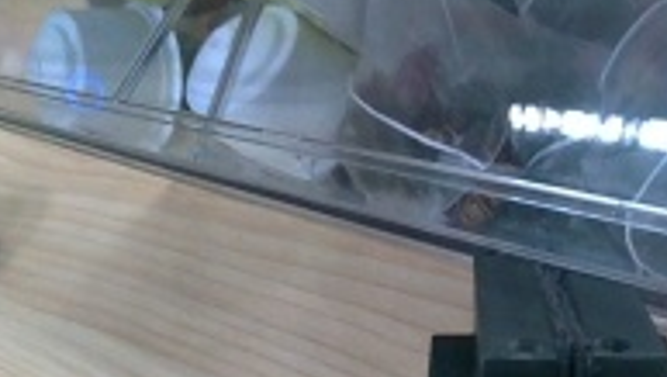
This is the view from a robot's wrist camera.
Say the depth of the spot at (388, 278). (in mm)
roughly 230 mm
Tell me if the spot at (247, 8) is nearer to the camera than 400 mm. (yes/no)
yes
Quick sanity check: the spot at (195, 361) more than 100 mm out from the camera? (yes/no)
yes
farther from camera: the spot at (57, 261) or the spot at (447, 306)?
the spot at (57, 261)
